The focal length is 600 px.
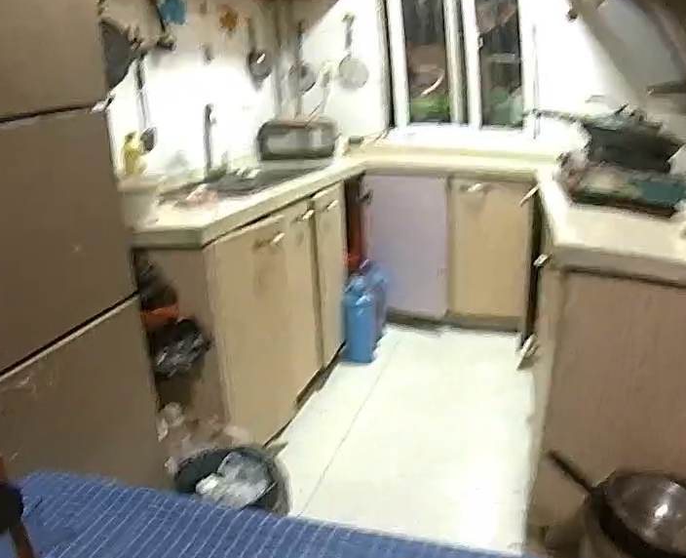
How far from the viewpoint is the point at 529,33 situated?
276.8 cm

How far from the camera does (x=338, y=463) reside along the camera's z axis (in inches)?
70.38

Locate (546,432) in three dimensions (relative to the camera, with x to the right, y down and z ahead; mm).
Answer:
(468, 327, 1282)

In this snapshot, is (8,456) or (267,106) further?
(267,106)

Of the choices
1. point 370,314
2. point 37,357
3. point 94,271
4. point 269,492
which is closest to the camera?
point 37,357

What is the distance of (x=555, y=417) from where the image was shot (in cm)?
126.0

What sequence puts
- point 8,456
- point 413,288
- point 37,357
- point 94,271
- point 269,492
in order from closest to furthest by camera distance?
1. point 8,456
2. point 37,357
3. point 94,271
4. point 269,492
5. point 413,288

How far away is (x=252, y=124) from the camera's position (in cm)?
280.5

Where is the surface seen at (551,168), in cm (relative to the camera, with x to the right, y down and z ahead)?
(88.7, -50.6, 245.5)

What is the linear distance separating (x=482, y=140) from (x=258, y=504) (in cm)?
223.9

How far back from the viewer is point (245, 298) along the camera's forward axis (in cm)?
160.3

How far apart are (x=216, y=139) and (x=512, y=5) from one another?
1698mm

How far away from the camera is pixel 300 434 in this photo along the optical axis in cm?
196.0

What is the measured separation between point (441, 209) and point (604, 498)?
172.5 cm

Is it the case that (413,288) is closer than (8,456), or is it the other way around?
(8,456)

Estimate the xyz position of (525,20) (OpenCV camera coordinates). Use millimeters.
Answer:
(928, -1340, 2751)

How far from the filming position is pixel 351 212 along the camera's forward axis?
267.3 cm

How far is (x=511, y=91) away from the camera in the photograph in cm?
295.5

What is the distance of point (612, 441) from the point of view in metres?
1.233

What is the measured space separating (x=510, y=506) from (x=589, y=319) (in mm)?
684

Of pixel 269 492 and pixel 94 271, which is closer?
pixel 94 271

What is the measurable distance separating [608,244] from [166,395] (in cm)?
114.0

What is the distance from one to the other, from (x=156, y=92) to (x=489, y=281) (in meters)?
1.603
